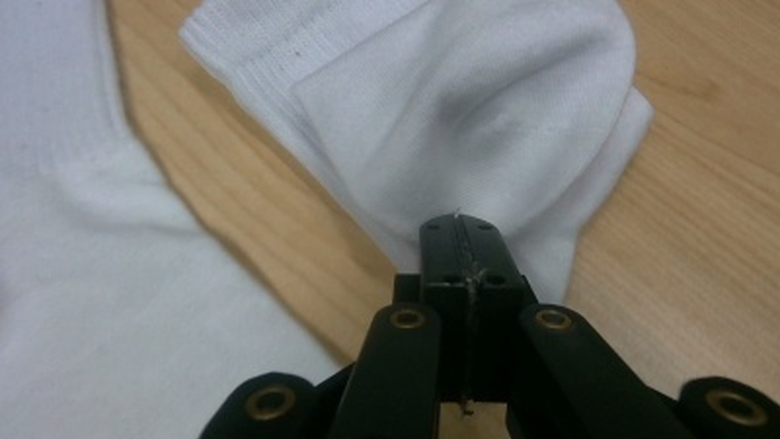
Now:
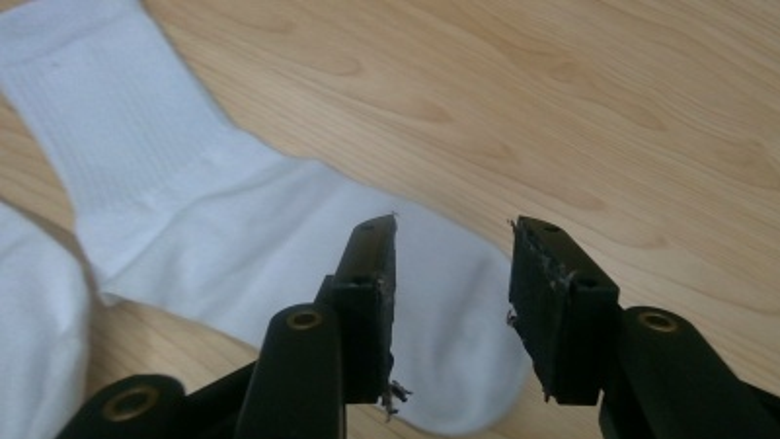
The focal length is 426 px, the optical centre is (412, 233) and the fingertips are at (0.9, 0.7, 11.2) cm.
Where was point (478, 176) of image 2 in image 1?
out of view
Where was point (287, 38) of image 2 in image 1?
[709, 106]
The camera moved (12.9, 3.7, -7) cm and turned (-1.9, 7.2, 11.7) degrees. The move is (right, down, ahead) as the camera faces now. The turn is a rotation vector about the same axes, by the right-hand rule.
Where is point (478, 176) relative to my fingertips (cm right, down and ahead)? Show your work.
Same point in image 1: out of view, so can't triangulate
Estimated depth ≈ 20.1 cm
Right of the camera = (x − centre x) × depth / focal length = (478 − 412) × 20.1 / 426 = 3.1 cm
Down from the camera = (y − centre y) × depth / focal length = (176 − 233) × 20.1 / 426 = -2.7 cm
From the fingertips = (right, down, depth) − fingertips = (3.1, -2.7, 20.1) − (0.9, 0.7, 11.2) = (2.2, -3.4, 8.9) cm
Between the fingers? no
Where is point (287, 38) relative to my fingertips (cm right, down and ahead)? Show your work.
Same point in image 1: (709, 106)
Lens distortion: small
Without the rotation = (709, 106) rotated by (1.9, -7.2, -11.7) degrees = (608, 51)
Parallax in x = 608 − 287 = 321 px
Pixels from centre = 608 − 412 = 196 px
Depth = (focal length × move right − pixels from centre × move ahead) / parallax = (426 × 12.9 − 196 × (-7)) / 321 = (5495.4 − (-1372)) / 321 = 6867.4 / 321 = 21.4 cm
Right of the camera = (x − centre x) × depth / focal length = (287 − 412) × 21.4 / 426 = -6.3 cm
Down from the camera = (y − centre y) × depth / focal length = (38 − 233) × 21.4 / 426 = -9.8 cm
From the fingertips = (right, down, depth) − fingertips = (-6.3, -9.8, 21.4) − (0.9, 0.7, 11.2) = (-7.2, -10.5, 10.2) cm
Between the fingers? no
